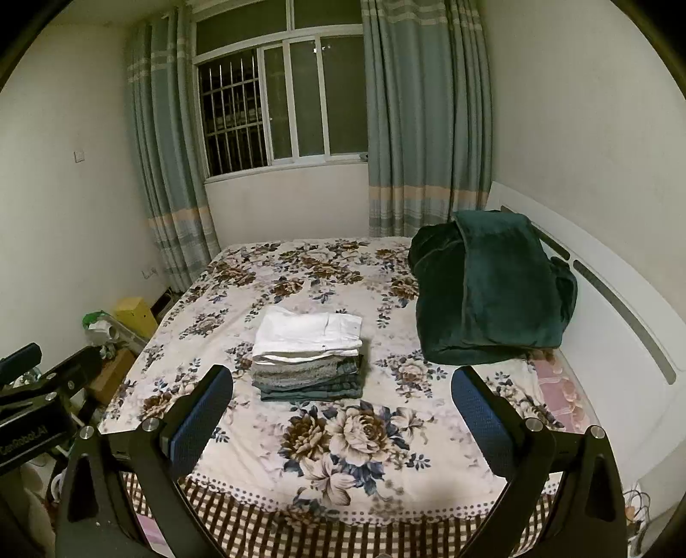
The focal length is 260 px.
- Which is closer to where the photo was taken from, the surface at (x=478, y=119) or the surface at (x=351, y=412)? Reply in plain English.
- Looks like the surface at (x=351, y=412).
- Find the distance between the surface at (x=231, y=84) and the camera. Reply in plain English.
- Estimated at 1.511 metres.
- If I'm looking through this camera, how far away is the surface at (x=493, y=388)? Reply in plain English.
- It's 0.752 metres away.
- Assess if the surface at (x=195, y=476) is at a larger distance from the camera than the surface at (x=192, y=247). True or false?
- False.
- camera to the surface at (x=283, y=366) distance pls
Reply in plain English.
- About 0.708 metres.
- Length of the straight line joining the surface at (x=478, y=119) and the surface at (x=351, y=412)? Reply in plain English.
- About 1.873 metres.
